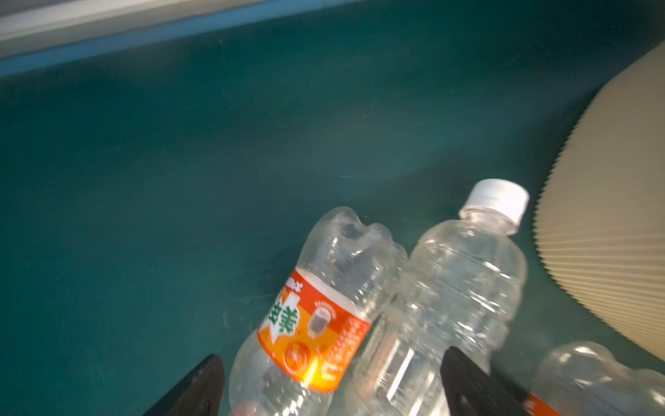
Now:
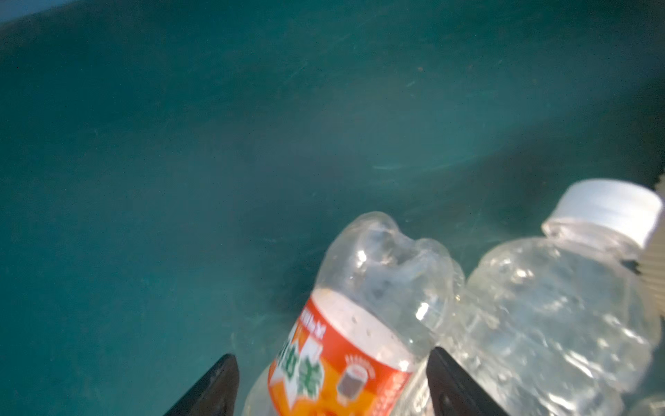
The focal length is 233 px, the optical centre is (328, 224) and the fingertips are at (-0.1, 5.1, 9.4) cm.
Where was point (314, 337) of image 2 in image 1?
[294, 292]
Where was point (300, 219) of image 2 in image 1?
[282, 216]
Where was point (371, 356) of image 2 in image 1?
[334, 302]
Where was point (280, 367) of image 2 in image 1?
[267, 319]
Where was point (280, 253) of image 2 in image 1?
[265, 244]
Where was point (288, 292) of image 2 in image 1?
[273, 275]
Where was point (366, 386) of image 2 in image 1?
[329, 324]
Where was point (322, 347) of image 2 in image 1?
[299, 298]
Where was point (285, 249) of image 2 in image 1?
[270, 241]
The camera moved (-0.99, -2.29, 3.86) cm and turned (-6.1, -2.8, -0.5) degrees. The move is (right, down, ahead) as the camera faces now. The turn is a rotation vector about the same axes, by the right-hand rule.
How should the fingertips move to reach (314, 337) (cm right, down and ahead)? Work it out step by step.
In image 1: (294, 292)
Lens distortion: small
Corrected for the turn = (294, 292) rotated by (6.1, 2.8, 0.5) degrees = (306, 265)
Shift in y = 265 − 337 = -72 px
Pixels from centre = 265 − 224 = 41 px
Depth = (focal length × move down − pixels from centre × move ahead) / shift = (233 × (-2.29) − 41 × 3.86) / (-72) = (-533.57 − 158.26) / (-72) = -691.83 / (-72) = 9.6 cm
Right of the camera ≈ -0.6 cm
Down from the camera ≈ 4.3 cm
From the fingertips = (right, down, depth) − fingertips = (-0.6, 4.3, 9.6) − (-0.1, 5.1, 9.4) = (-0.5, -0.8, 0.2) cm
Would closing now pinch that exact spot? maybe
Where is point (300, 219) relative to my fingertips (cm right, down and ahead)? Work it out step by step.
In image 1: (282, 216)
Lens distortion: small
Corrected for the turn = (282, 216) rotated by (6.1, 2.8, 0.5) degrees = (294, 191)
Shift in y = 191 − 219 = -28 px
Pixels from centre = 191 − 224 = -33 px
Depth = (focal length × move down − pixels from centre × move ahead) / shift = (233 × (-2.29) − (-33) × 3.86) / (-28) = (-533.57 − (-127.38)) / (-28) = -406.19 / (-28) = 14.5 cm
Right of the camera = (x − centre x) × depth / focal length = (300 − 328) × 14.5 / 233 = -1.7 cm
Down from the camera = (y − centre y) × depth / focal length = (219 − 224) × 14.5 / 233 = -0.3 cm
From the fingertips = (right, down, depth) − fingertips = (-1.7, -0.3, 14.5) − (-0.1, 5.1, 9.4) = (-1.6, -5.4, 5.1) cm
Would closing now pinch that exact spot? no
